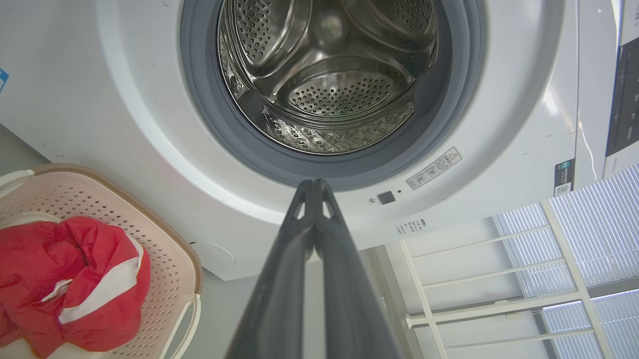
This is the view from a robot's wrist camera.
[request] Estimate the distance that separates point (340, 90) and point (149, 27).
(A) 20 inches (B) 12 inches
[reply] A
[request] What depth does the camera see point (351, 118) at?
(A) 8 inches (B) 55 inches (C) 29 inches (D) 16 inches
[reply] C
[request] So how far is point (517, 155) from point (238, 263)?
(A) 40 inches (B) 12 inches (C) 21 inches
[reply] C
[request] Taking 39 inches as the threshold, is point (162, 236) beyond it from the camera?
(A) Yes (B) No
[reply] B
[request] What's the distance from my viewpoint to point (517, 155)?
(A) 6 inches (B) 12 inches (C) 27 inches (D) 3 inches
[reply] B
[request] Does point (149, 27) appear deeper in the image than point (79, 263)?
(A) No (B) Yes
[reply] A
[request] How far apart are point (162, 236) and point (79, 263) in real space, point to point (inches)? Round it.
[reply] 4 inches
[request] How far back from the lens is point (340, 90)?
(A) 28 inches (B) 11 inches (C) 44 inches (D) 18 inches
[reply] A
